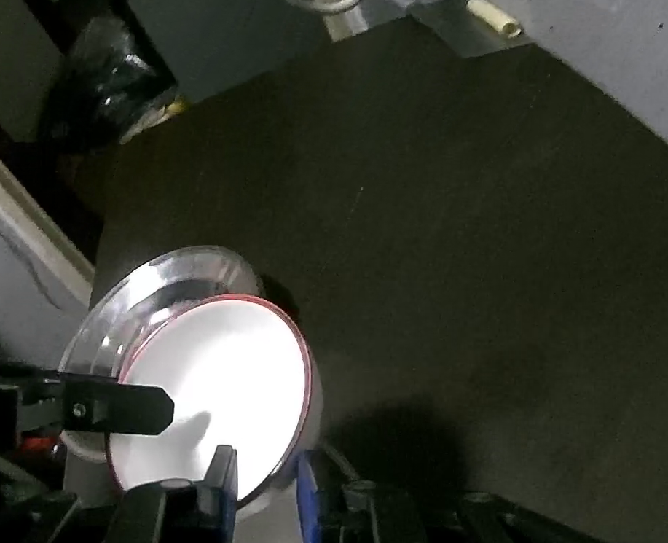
How far is pixel (385,30) from me, looking through this camera, in centimeters?
Answer:
60.8
depth of pixel (401,445)
Answer in centimeters.
Answer:
25.9
which is nearer, pixel (38,348) or pixel (536,465)
Answer:
pixel (536,465)
